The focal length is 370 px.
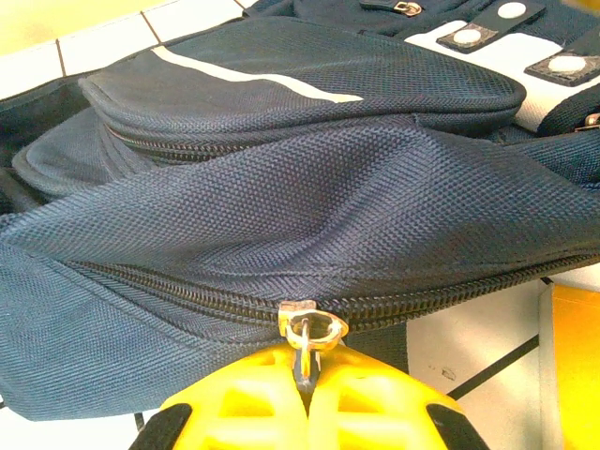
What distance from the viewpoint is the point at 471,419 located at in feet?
0.490

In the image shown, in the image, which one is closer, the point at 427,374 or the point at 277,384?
the point at 277,384

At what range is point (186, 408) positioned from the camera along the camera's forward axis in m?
0.063

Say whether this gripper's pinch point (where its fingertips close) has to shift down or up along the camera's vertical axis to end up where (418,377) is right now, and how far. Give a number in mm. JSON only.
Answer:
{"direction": "down", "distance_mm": 31}

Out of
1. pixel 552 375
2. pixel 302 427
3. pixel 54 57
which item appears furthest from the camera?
pixel 54 57

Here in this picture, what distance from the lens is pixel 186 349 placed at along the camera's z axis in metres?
0.105

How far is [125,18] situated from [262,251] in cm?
46.3

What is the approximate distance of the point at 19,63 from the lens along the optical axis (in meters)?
0.397

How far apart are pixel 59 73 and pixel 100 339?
370 millimetres

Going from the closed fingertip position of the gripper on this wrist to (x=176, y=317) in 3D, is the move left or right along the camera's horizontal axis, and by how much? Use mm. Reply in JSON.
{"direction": "left", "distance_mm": 37}

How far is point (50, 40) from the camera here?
0.423m

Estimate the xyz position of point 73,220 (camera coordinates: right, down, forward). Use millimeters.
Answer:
(-56, -2, 92)

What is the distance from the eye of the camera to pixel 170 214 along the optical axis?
8.9cm

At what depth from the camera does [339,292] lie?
92 mm

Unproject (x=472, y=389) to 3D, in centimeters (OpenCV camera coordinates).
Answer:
(7.3, 6.8, 15.6)

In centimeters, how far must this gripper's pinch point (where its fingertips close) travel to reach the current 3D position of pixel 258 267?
2.8

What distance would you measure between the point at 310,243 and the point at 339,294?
15 millimetres

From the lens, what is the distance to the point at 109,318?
0.372 ft

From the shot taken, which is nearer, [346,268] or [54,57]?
[346,268]

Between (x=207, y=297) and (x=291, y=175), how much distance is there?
1.64 inches

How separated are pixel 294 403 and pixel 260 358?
21 mm

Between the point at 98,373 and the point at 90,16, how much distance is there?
1.555 feet

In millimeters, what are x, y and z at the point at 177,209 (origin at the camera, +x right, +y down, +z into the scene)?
(-29, -5, 89)

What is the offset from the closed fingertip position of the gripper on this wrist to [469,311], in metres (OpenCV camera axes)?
(0.079, 0.005, 0.083)

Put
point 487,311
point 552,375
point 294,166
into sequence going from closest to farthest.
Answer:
point 294,166
point 552,375
point 487,311

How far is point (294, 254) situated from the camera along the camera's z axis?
96mm

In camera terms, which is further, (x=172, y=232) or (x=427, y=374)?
(x=427, y=374)
